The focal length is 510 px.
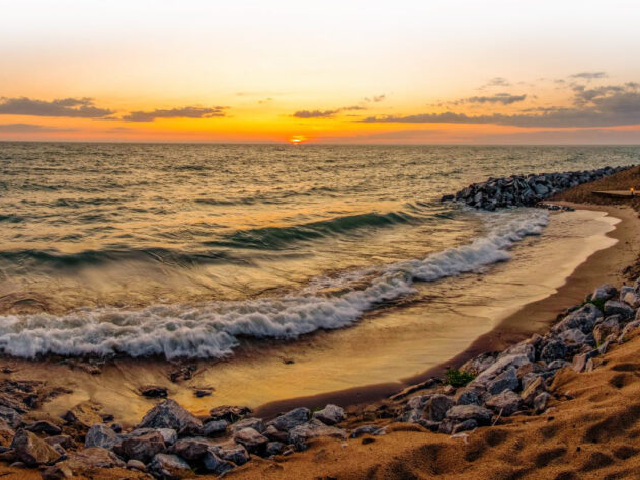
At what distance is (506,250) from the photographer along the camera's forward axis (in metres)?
19.1

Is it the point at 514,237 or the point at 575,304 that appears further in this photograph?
the point at 514,237

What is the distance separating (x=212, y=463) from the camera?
4855mm

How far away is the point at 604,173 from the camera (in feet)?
151

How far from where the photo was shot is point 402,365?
8838 mm

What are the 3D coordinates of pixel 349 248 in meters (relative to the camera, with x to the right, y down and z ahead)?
(1.01, 0.31, 18.83)

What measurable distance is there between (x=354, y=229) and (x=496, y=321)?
11.9 meters

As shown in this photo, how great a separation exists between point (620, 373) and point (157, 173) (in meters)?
49.8

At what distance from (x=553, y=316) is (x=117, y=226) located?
53.8 ft

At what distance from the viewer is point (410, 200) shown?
33.9 meters

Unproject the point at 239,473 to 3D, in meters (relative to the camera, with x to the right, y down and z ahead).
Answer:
(-0.77, 2.20, 4.78)

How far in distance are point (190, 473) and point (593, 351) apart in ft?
18.0

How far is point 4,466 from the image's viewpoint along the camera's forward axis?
4.31 m

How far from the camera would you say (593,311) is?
9621 millimetres

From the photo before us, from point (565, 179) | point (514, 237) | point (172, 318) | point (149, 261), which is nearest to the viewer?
point (172, 318)

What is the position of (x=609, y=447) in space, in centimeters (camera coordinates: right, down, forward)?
(248, 181, 490)

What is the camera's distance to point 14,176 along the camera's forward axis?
41.1 metres

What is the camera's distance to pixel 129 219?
22762 mm

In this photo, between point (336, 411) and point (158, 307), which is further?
point (158, 307)

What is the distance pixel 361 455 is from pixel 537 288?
10228 millimetres

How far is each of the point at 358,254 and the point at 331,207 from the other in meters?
11.9

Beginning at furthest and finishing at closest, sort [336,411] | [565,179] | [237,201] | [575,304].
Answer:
[565,179] > [237,201] > [575,304] > [336,411]

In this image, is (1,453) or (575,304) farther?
(575,304)
